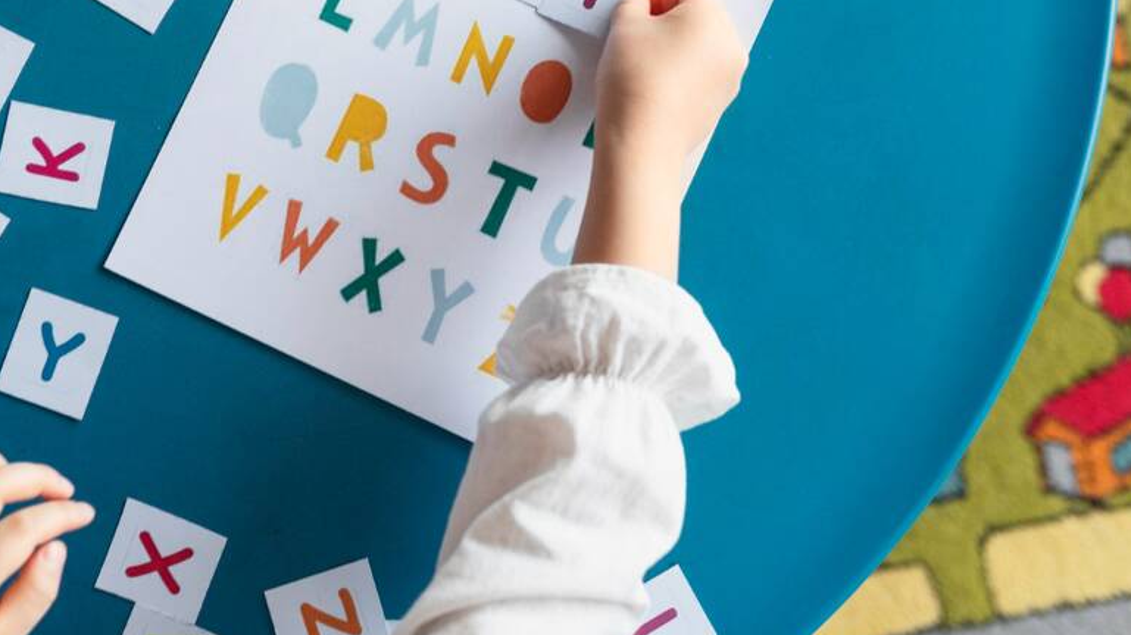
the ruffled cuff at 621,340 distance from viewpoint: 75.1 cm
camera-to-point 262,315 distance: 80.3 cm
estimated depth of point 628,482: 73.9 cm
